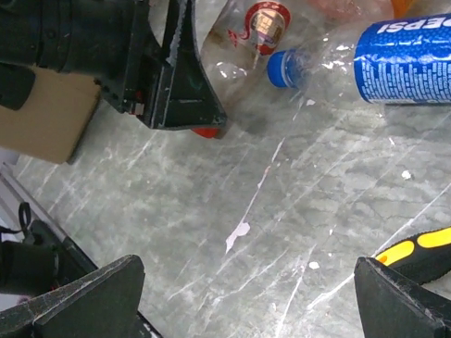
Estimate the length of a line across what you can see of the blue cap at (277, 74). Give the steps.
True size ≈ 2.9 cm
Opposite edges: (275, 52), (279, 87)
Size in pixels = √((279 − 275)² + (87 − 52)²) = 35 px
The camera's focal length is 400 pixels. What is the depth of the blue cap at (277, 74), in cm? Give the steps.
Distance = focal length × true size ÷ size in pixels = 400 × 2.9 ÷ 35 = 33.1 cm
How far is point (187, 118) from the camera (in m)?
0.342
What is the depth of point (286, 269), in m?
0.322
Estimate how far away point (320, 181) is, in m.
0.325
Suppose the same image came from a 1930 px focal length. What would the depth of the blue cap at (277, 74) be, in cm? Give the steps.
Distance = focal length × true size ÷ size in pixels = 1930 × 2.9 ÷ 35 = 159.9 cm
